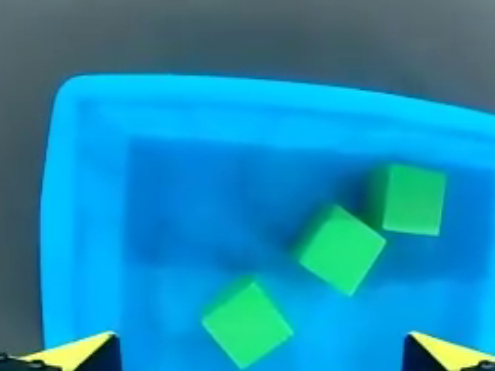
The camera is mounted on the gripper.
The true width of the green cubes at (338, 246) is 3.0 centimetres.
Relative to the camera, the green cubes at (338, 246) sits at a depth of 16.4 centimetres.
